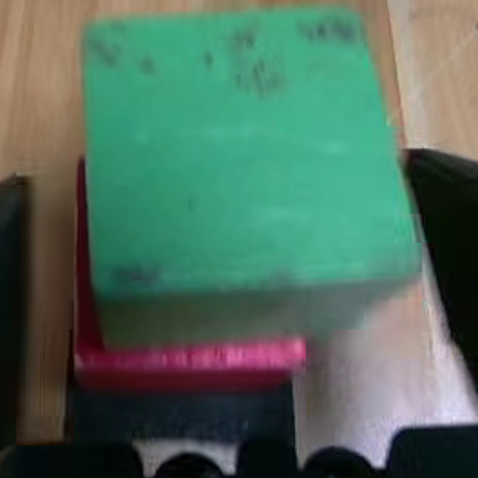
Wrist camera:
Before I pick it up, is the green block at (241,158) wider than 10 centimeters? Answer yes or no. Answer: no
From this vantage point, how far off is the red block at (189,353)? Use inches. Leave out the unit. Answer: 4.7
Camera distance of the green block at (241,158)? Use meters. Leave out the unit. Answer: 0.106
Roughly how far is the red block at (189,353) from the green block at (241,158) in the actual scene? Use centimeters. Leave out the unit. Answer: 3.7
